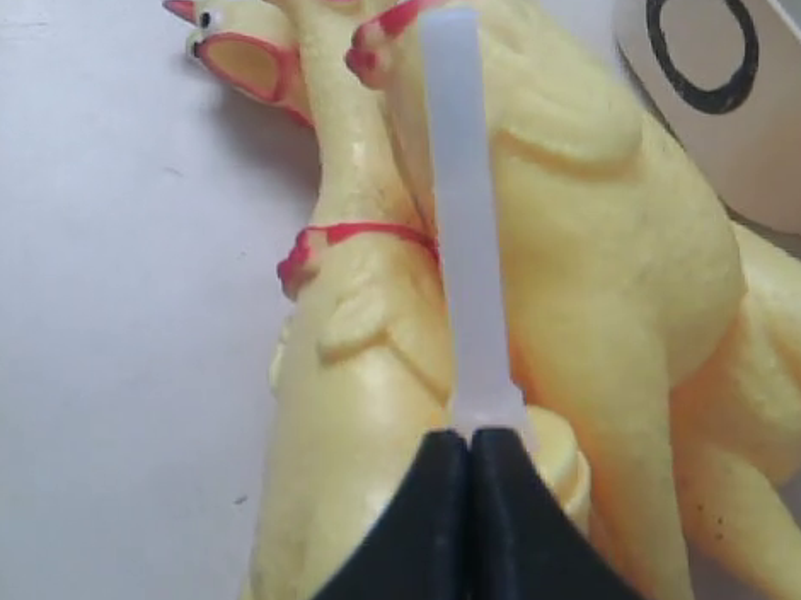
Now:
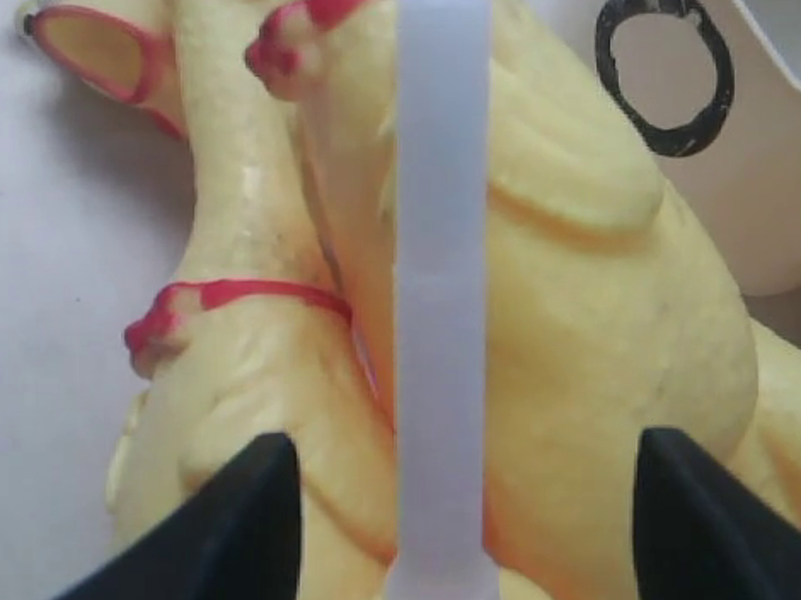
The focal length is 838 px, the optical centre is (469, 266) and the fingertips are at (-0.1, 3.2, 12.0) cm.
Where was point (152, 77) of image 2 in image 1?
[285, 81]
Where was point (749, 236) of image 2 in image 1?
[788, 180]
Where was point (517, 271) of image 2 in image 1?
[531, 196]
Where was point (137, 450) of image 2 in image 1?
[288, 349]
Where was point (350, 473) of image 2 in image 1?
[433, 351]
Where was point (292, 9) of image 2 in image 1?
[371, 24]
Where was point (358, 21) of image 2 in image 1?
[414, 29]
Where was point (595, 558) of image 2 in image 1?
[596, 395]
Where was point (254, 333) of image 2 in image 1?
[363, 257]
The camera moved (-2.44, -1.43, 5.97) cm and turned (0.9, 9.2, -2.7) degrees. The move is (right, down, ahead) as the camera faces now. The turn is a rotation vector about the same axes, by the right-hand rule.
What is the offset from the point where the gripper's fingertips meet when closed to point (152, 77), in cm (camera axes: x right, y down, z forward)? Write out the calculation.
Same point in image 1: (285, 81)
Lens distortion: small
Without the rotation = (285, 81) rotated by (-0.9, -9.2, 2.7) degrees = (148, 74)
Disparity in x = 148 - 152 = -4 px, too small to triangulate
Depth: about 23.1 cm
Right of the camera = (x - centre x) * depth / focal length = (152 - 469) * 23.1 / 838 = -8.7 cm
Down from the camera = (y - centre y) * depth / focal length = (77 - 266) * 23.1 / 838 = -5.2 cm
Offset = (right, down, depth) - fingertips = (-8.7, -5.2, 23.1) - (-0.1, 3.2, 12.0) = (-8.6, -8.4, 11.1) cm
Is that point where the fingertips would close? no
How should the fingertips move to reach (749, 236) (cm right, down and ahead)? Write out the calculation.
Same point in image 1: (788, 180)
Lens distortion: small
Without the rotation = (788, 180) rotated by (-0.9, -9.2, 2.7) degrees = (645, 208)
Disparity in x = 645 - 749 = -104 px
Pixels from centre = 645 - 469 = 176 px
Depth = (focal length * move right - pixels from centre * move ahead) / disparity = (838 * (-2.44) - 176 * 5.97) / (-104) = (-2044.72 - 1050.72) / (-104) = -3095.44 / (-104) = 29.8 cm
Right of the camera = (x - centre x) * depth / focal length = (749 - 469) * 29.8 / 838 = 10.0 cm
Down from the camera = (y - centre y) * depth / focal length = (236 - 266) * 29.8 / 838 = -1.1 cm
Offset = (right, down, depth) - fingertips = (10.0, -1.1, 29.8) - (-0.1, 3.2, 12.0) = (10.1, -4.3, 17.8) cm
Is that point where the fingertips would close? no
